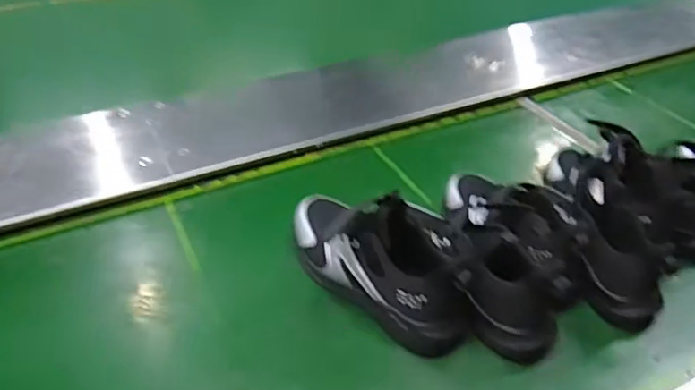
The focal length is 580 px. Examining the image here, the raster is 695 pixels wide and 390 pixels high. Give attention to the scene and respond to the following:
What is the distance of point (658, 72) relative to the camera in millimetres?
1267

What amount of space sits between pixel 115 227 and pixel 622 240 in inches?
25.65

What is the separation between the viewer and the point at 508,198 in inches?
27.73

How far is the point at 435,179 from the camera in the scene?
1015 mm

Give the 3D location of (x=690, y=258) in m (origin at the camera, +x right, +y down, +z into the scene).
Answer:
(0.454, 0.085, 0.770)

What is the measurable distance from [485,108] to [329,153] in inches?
13.40

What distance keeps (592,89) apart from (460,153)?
0.34m

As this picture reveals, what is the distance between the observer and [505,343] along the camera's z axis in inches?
24.73

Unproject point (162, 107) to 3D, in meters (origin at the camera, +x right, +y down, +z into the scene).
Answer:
(-0.332, -0.157, 1.045)

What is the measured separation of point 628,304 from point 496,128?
0.43 metres

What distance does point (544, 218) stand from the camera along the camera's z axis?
699 mm

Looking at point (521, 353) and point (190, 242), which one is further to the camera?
point (190, 242)

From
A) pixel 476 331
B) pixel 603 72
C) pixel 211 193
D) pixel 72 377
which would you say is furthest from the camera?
pixel 603 72

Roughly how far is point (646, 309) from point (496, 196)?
216 mm

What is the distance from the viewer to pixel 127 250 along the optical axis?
757mm

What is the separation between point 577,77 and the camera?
1.22m

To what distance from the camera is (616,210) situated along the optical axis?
700 mm

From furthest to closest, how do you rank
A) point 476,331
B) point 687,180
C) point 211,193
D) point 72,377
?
1. point 211,193
2. point 687,180
3. point 476,331
4. point 72,377

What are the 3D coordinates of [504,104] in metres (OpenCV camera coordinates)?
(0.300, -0.173, 1.110)

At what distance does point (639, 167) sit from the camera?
766mm

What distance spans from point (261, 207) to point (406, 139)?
0.30 meters

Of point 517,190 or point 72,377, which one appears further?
point 517,190

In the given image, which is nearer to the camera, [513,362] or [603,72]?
[513,362]
